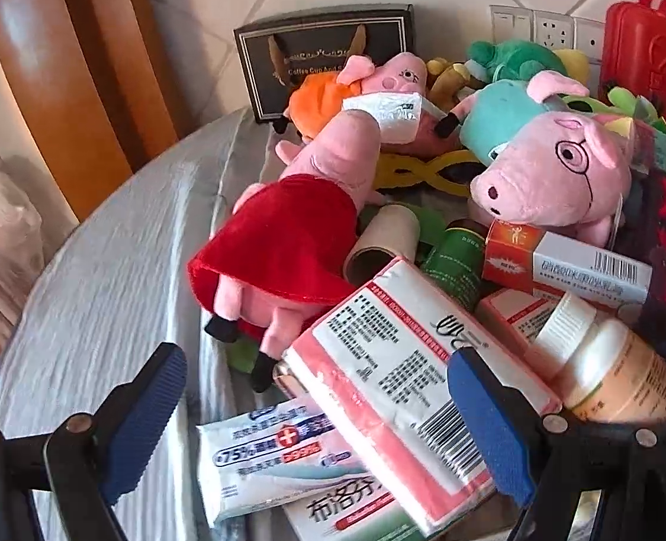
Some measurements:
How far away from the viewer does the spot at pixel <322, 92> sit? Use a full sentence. Seen from the camera, the spot at pixel <322, 92> lies at a depth of 43.4 centimeters.
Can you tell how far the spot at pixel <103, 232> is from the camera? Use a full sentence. From the viewpoint of this photo, the spot at pixel <103, 232> is 43.6 centimeters away.
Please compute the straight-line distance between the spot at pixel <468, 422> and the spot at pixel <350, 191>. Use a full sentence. The spot at pixel <350, 191> lies at a distance from the spot at pixel <468, 422> of about 20.3 centimeters.
